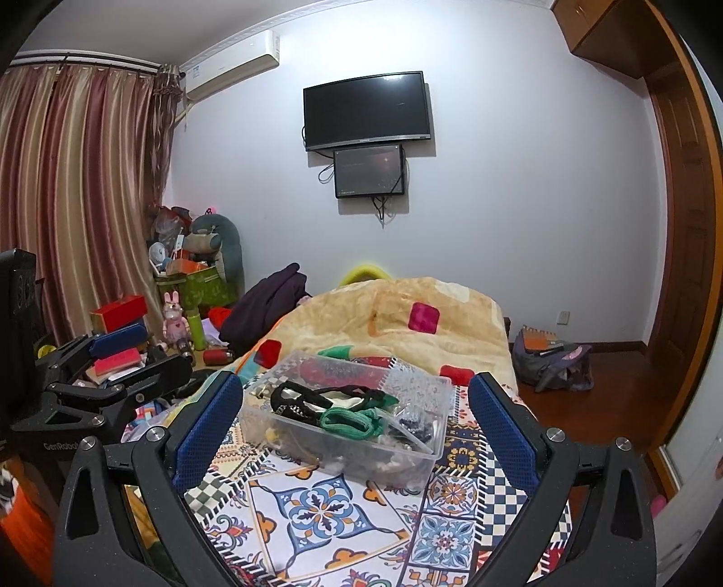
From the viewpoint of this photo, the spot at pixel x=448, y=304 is 79cm away.
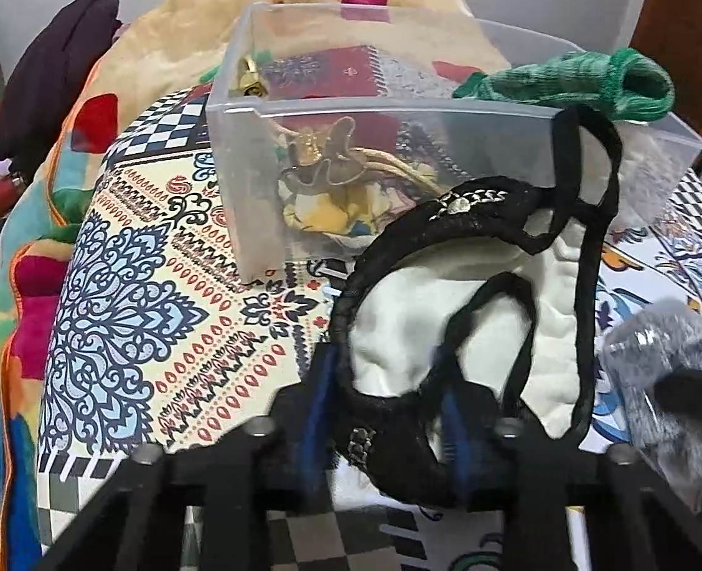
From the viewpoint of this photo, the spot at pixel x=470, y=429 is 8cm away.
